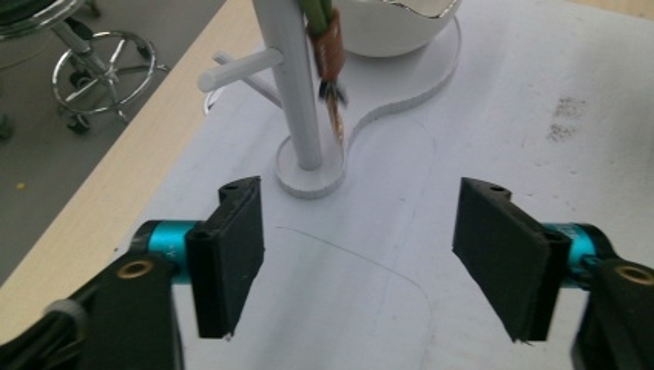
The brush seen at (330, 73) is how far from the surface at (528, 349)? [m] 0.216
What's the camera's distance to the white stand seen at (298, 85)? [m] 0.175
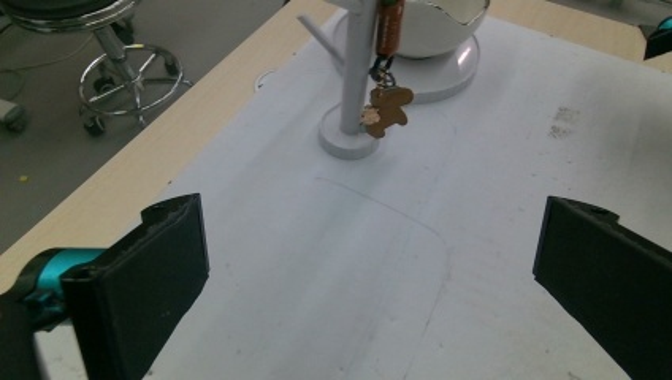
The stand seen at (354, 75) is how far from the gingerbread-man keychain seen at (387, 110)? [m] 0.042
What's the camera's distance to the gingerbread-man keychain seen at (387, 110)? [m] 0.283
